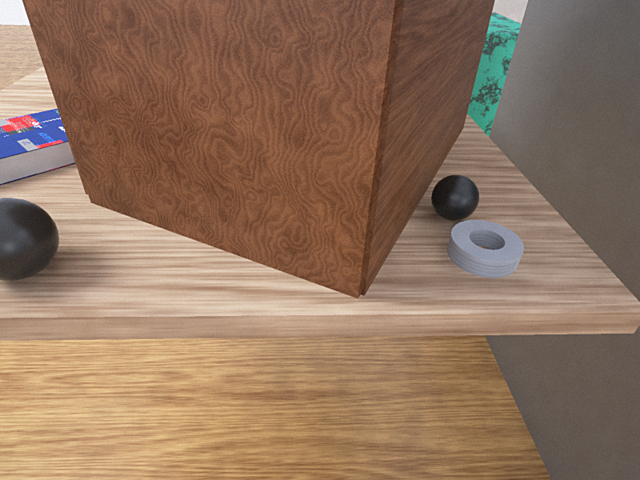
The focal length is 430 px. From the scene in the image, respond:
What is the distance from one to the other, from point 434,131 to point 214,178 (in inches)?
8.85

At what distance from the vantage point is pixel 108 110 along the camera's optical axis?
0.366m

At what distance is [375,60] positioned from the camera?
0.244 metres

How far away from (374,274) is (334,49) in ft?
0.606

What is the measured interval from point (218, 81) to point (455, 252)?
0.247m

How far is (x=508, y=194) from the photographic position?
50.2 centimetres

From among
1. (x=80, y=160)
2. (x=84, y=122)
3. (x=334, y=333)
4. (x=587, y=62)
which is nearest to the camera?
(x=334, y=333)

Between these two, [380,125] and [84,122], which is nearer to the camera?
[380,125]

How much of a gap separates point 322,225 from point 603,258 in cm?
64.9

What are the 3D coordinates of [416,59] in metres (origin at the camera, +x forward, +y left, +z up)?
(0.285, -0.064, 0.120)

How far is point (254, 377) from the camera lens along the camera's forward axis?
1.071 meters

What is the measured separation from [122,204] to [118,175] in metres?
0.035

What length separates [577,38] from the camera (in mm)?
817

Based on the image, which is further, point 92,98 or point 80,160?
point 80,160

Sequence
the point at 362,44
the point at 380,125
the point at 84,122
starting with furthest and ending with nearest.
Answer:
the point at 84,122 → the point at 380,125 → the point at 362,44

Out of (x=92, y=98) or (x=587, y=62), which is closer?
(x=92, y=98)

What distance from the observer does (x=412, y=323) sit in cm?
34.9

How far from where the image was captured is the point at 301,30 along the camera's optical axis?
0.255 metres

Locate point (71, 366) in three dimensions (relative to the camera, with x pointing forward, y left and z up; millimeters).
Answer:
(1075, 625, -319)

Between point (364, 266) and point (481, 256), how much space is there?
4.38 inches

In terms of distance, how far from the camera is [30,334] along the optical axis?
335 mm

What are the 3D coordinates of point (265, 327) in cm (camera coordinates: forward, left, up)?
(34.3, 4.4, -7.0)

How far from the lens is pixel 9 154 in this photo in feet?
1.546
